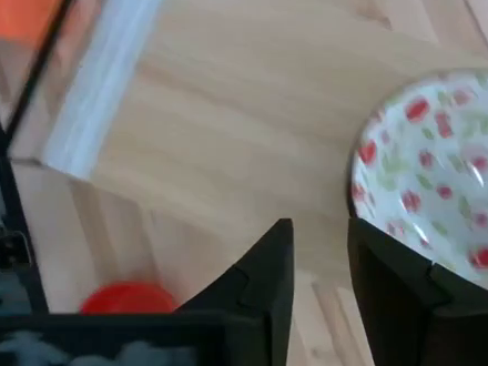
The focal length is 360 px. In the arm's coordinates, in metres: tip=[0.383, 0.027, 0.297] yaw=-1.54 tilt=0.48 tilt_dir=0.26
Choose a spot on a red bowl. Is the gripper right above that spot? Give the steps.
Red bowl: pixel (128, 298)
Where the gripper would land: (335, 227)
Error right in the image ≈ -0.238 m
Error up in the image ≈ -0.085 m
Image right, in the arm's axes = (cos(yaw), sin(yaw)) = (cos(-1.54), sin(-1.54)) = (0.031, -1.000)
Image up, in the arm's axes = (-sin(yaw), cos(yaw)) = (1.000, 0.031)
Move = error right × image right + error up × image up = -0.238 × (0.031, -1.000) + (-0.085) × (1.000, 0.031) = (-0.092, 0.235) m
New position = tip + move = (0.383, 0.027) + (-0.092, 0.235) = (0.291, 0.262) m
Distance to move = √((-0.092)² + 0.235²) = 0.252 m
Lined up (within 0.02 m)? 0.252 ≥ 0.02, so no
